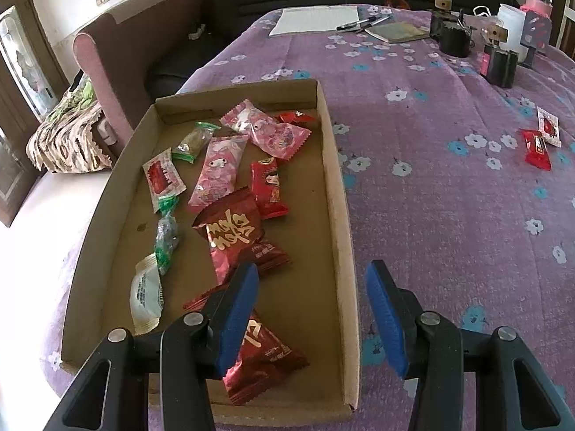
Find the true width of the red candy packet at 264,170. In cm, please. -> ~2.2 centimeters.
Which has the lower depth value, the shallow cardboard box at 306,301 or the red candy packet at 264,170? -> The shallow cardboard box.
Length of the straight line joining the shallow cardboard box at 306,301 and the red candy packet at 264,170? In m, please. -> ~0.107 meters.
